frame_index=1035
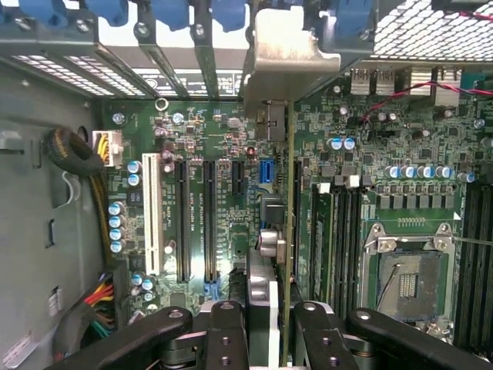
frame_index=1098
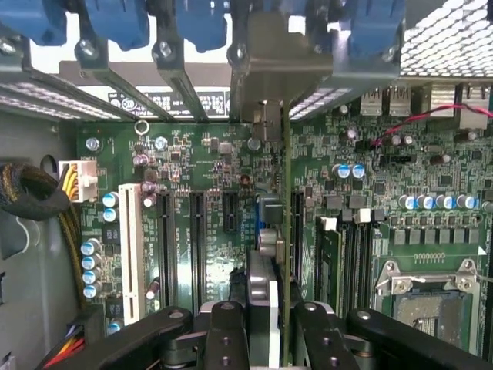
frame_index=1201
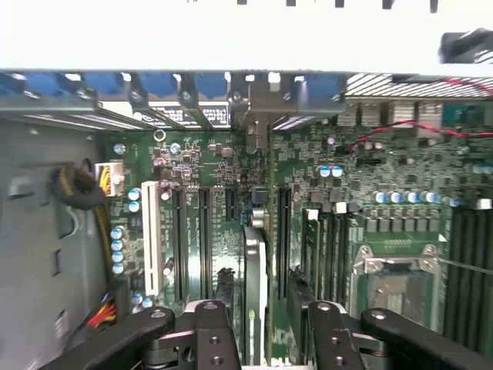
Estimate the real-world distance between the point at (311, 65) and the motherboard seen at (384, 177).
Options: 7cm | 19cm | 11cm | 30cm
19cm
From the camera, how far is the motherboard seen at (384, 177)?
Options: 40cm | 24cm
24cm
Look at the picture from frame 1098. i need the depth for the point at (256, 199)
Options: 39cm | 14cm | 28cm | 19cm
19cm
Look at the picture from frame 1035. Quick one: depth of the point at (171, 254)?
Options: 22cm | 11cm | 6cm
22cm
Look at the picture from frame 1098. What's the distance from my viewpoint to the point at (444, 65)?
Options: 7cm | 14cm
14cm
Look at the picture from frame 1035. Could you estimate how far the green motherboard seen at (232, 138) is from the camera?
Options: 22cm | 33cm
22cm
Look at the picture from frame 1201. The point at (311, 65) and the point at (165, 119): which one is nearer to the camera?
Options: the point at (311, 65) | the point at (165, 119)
the point at (311, 65)
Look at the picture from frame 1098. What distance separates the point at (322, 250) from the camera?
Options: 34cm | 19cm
19cm
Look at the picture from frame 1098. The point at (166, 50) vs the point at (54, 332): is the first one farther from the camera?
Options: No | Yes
No
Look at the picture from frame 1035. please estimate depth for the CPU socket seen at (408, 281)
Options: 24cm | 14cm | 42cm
24cm
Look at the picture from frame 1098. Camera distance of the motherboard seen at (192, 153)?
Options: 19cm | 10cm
19cm
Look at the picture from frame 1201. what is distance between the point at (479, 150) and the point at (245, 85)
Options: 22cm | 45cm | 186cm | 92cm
22cm
